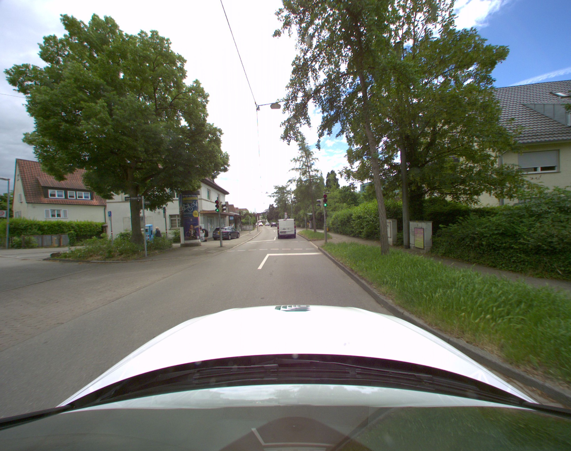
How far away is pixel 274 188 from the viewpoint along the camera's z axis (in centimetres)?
5723

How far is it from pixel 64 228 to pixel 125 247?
21117 mm

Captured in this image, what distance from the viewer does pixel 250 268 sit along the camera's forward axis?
739 centimetres

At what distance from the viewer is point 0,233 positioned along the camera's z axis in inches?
862

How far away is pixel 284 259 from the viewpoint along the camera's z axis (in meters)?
9.07

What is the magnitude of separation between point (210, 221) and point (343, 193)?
1165 inches

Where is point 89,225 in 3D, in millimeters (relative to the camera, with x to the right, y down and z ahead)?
(-25605, 176, 27388)

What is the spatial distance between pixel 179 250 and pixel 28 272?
5.97 metres

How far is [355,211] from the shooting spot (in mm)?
17137

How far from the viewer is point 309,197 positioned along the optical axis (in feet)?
68.7

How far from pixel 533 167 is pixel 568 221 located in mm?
12253

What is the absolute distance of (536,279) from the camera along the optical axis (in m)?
4.97

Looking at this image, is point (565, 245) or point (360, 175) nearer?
point (565, 245)

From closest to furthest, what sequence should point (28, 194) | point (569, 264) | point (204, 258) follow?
point (569, 264) → point (204, 258) → point (28, 194)

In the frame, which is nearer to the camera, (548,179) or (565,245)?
(565,245)

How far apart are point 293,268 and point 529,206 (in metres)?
6.97

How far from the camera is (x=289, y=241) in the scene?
57.5ft

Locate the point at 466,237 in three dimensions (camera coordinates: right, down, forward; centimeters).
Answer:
(612, 45, 739)

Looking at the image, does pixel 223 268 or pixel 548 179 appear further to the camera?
pixel 548 179

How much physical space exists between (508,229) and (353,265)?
4404mm

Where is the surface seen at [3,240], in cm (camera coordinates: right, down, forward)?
(-2857, 156, 2132)

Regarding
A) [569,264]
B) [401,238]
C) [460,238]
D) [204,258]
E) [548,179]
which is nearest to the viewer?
[569,264]

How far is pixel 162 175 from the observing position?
1093cm
